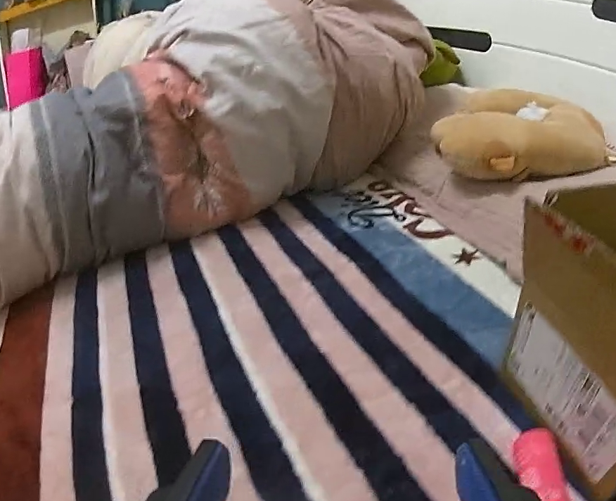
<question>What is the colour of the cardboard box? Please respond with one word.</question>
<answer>Brown</answer>
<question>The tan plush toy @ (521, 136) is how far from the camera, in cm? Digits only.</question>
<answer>51.8</answer>
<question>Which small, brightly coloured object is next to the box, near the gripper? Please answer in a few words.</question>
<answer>A pink cylindrical object</answer>
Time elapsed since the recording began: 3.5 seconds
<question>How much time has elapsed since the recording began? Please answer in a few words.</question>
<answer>3.5 seconds</answer>
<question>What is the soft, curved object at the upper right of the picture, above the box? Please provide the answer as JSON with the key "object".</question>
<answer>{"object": "plush neck pillow"}</answer>
